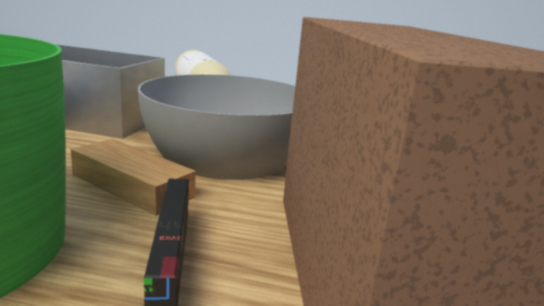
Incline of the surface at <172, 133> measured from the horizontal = 77 degrees
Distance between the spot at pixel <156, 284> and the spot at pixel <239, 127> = 14.0 cm
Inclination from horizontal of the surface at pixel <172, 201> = 0 degrees
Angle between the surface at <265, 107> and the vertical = 18 degrees
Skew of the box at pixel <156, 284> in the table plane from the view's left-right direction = 83 degrees
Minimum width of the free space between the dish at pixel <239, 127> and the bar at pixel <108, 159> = 1.3 cm
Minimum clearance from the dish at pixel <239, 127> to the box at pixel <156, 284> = 4.5 cm
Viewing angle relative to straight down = 70 degrees
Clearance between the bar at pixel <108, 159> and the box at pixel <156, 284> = 0.6 cm
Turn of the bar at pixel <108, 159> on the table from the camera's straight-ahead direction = 58 degrees
